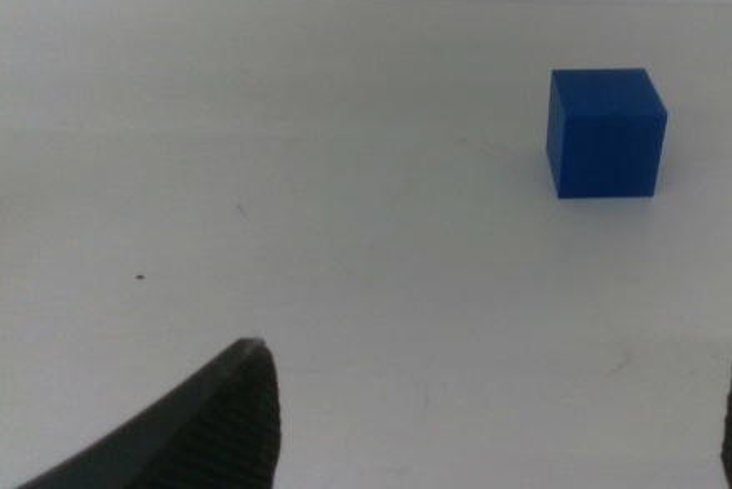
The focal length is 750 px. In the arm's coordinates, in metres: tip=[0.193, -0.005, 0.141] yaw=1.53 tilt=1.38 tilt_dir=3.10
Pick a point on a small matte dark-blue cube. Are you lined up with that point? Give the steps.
Small matte dark-blue cube: pixel (604, 132)
Going straight down, the gripper lands: below the picture
Error right in the picture ≈ 0.063 m
Error up in the picture ≈ 0.253 m
Picture right, in the arm's axes = (cos(yaw), sin(yaw)) = (cos(1.53), sin(1.53)) = (0.041, 0.999)
Picture up, in the arm's axes = (-sin(yaw), cos(yaw)) = (-0.999, 0.041)
Move = error right × picture right + error up × picture up = 0.063 × (0.041, 0.999) + 0.253 × (-0.999, 0.041) = (-0.250, 0.073) m
Target = tip + move = (0.193, -0.005) + (-0.250, 0.073) = (-0.057, 0.068) m
Length of the move = √((-0.250)² + 0.073²) = 0.260 m
Lined up (within 0.02 m)? 0.260 ≥ 0.02, so no
